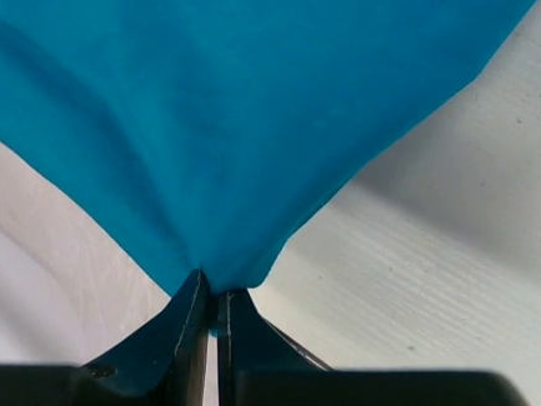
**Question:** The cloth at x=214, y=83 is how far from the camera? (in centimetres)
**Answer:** 17.6 centimetres.

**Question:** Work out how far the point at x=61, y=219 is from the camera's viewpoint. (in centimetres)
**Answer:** 31.8 centimetres.

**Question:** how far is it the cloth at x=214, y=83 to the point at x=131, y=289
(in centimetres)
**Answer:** 17.6 centimetres.

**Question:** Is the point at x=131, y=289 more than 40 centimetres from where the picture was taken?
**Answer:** No.

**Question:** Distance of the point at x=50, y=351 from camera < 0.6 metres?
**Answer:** Yes.

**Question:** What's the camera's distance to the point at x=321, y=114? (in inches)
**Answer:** 6.6 inches.

